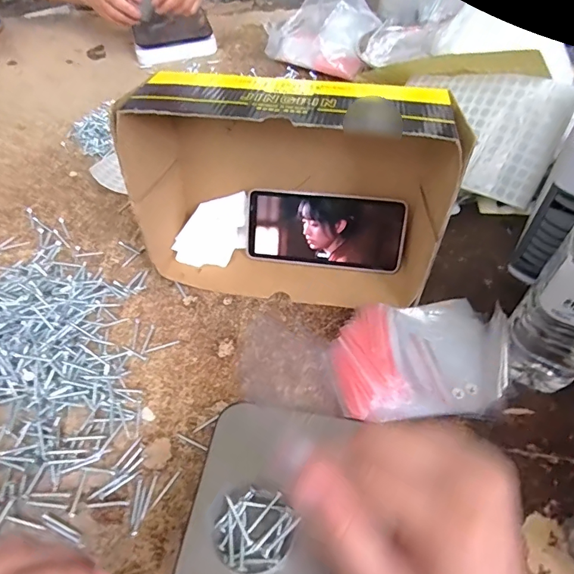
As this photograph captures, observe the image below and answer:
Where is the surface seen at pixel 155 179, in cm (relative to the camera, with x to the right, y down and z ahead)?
(-12.9, -10.5, 42.1)

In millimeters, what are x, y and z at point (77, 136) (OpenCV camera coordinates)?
(-311, -223, 632)

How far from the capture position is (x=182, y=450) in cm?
36.3

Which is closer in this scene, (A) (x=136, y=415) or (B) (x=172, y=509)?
(B) (x=172, y=509)

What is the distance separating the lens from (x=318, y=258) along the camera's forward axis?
1.552ft

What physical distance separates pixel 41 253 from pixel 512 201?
544mm

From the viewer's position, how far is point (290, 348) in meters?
0.422

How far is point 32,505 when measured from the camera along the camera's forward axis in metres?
0.337

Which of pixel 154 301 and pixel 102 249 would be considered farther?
pixel 102 249

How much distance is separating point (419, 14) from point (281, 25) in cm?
24.2

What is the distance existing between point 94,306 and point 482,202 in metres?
0.467

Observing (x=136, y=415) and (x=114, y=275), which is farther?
(x=114, y=275)

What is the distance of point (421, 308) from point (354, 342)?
3.33 inches

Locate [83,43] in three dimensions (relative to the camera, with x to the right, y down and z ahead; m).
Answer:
(-0.404, -0.484, 0.843)

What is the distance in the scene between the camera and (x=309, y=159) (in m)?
0.436

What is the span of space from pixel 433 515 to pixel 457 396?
23.0 centimetres

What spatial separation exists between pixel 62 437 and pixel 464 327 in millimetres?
369

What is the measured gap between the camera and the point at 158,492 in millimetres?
343

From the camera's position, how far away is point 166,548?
0.322 meters

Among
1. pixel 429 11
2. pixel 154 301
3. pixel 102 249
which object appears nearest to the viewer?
pixel 154 301

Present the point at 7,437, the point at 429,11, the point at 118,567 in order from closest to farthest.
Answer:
the point at 118,567 → the point at 7,437 → the point at 429,11

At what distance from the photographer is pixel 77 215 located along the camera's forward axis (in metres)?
0.544

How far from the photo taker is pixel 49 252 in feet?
1.621
